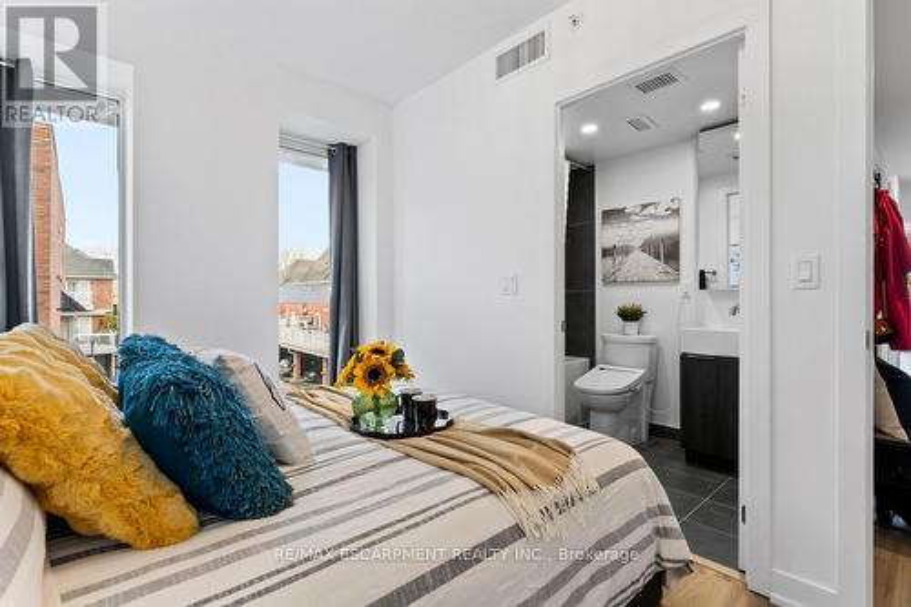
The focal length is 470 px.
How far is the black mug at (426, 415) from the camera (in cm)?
174.2
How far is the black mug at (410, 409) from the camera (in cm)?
178.7
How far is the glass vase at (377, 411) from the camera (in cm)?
180.0
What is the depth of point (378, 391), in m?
1.712
